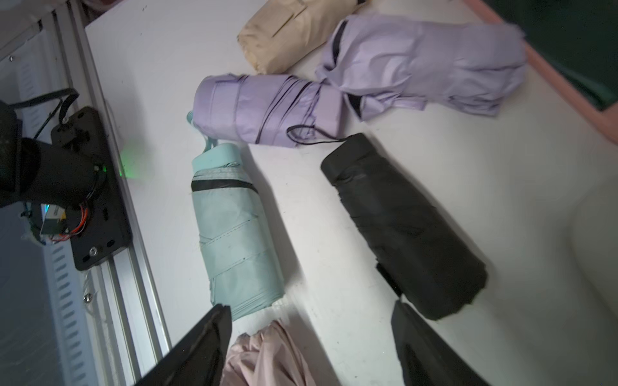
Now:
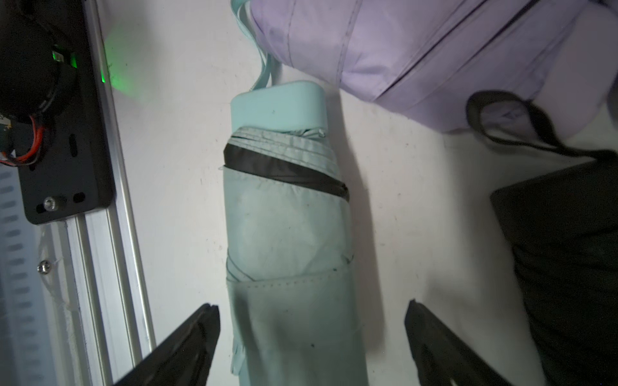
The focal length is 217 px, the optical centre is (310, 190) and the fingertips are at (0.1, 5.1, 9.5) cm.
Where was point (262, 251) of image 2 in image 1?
[214, 223]
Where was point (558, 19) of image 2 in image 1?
[312, 95]
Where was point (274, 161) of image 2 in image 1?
[214, 181]
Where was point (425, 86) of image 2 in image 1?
[272, 131]
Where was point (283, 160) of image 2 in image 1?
[218, 179]
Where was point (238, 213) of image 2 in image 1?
[201, 210]
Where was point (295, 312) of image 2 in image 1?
[233, 245]
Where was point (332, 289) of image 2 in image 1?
[249, 229]
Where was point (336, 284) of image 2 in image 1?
[251, 227]
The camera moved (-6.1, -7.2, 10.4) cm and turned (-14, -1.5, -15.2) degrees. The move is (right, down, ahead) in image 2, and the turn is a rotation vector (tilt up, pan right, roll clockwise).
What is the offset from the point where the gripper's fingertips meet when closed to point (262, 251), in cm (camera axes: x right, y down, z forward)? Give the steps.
In image 1: (214, 223)
Lens distortion: small
Corrected for the turn = (214, 223) rotated by (14, 1.5, 15.2) degrees = (222, 145)
Parallax in y = 145 - 251 = -106 px
Pixels from centre = 145 - 190 = -45 px
Depth = (focal length * move down - pixels from centre * move ahead) / parallax = (217 * (-7.2) - (-45) * 10.4) / (-106) = (-1562.4 - (-468)) / (-106) = -1094.4 / (-106) = 10.3 cm
Right of the camera: about -2.2 cm
Down from the camera: about 2.7 cm
Offset = (right, down, depth) - fingertips = (-2.2, 2.7, 10.3) - (0.1, 5.1, 9.5) = (-2.3, -2.4, 0.8) cm
Between the fingers? no
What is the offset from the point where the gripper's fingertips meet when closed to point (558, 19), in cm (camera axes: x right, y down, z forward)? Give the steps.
In image 1: (312, 95)
Lens distortion: small
Corrected for the turn = (312, 95) rotated by (14, 1.5, 15.2) degrees = (355, 29)
Parallax in x = 355 - 558 = -203 px
Pixels from centre = 355 - 310 = 45 px
Depth = (focal length * move right - pixels from centre * move ahead) / parallax = (217 * (-6.1) - 45 * 10.4) / (-203) = (-1323.7 - 468) / (-203) = -1791.7 / (-203) = 8.8 cm
Right of the camera: about 10.1 cm
Down from the camera: about -6.5 cm
Offset = (right, down, depth) - fingertips = (10.1, -6.5, 8.8) - (0.1, 5.1, 9.5) = (10.0, -11.6, -0.7) cm
Between the fingers? no
